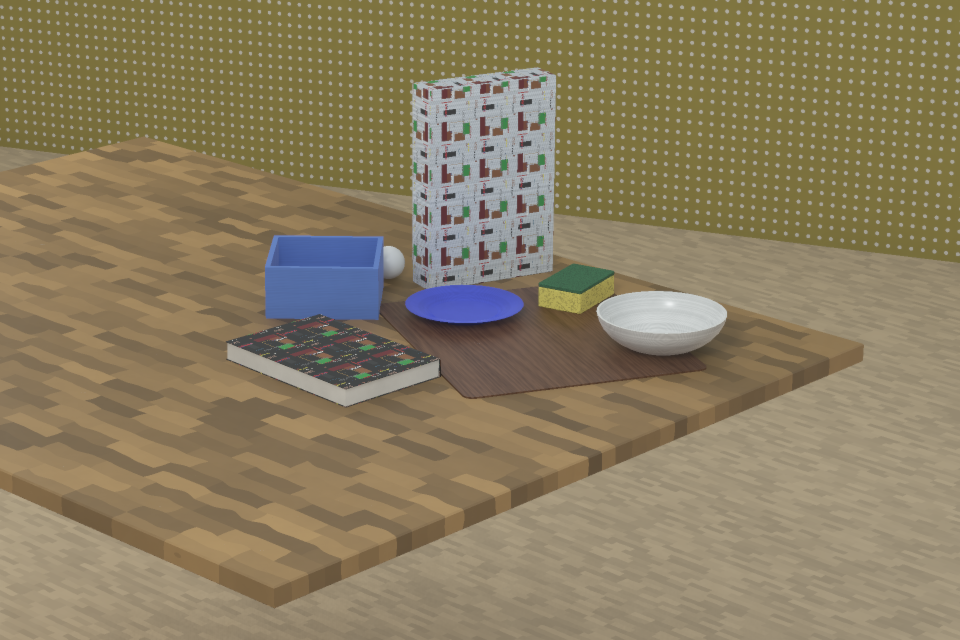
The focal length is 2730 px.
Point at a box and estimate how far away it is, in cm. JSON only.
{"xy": [483, 177], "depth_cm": 400.9}
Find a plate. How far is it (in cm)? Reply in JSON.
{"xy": [464, 304], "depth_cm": 395.0}
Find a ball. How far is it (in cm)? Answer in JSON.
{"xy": [392, 262], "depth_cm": 405.0}
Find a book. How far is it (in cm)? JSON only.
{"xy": [333, 360], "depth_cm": 366.5}
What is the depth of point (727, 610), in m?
4.911
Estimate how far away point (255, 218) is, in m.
4.362
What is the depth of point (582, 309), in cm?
392.5
